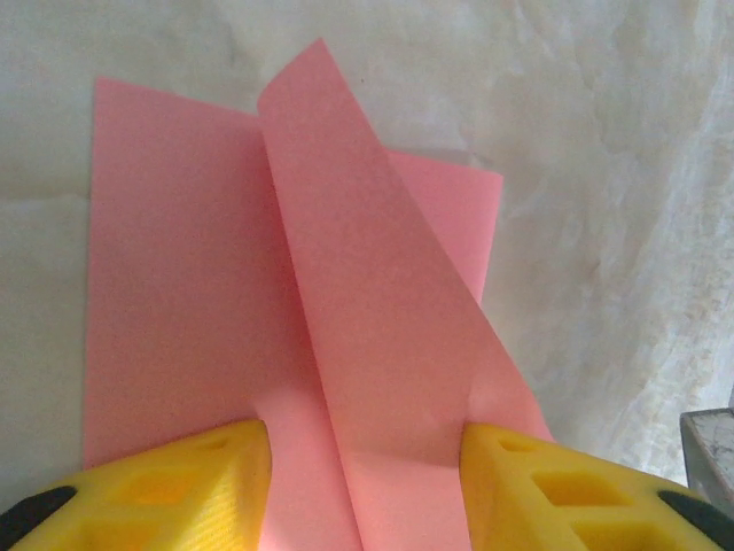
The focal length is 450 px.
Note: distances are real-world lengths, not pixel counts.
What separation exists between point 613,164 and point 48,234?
0.19 metres

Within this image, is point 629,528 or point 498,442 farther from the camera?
point 498,442

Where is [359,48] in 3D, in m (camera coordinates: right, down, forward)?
(0.000, -0.047, 0.092)

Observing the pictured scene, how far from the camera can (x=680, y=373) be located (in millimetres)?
310

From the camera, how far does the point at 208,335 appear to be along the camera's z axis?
0.266 feet

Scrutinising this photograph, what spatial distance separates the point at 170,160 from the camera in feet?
0.24

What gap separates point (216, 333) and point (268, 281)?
0.044 ft

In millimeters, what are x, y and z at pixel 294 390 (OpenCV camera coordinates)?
(-14, 23, 94)

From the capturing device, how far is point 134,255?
7.2cm

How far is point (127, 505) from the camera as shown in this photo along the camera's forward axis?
6.1 cm

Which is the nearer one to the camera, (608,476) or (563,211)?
(608,476)

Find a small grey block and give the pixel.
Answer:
[711,460]

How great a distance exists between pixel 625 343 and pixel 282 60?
0.22 metres

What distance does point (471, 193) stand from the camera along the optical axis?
0.12m

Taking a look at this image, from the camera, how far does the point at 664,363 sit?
0.28m

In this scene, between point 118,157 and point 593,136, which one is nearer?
point 118,157

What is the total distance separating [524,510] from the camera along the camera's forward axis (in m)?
0.06
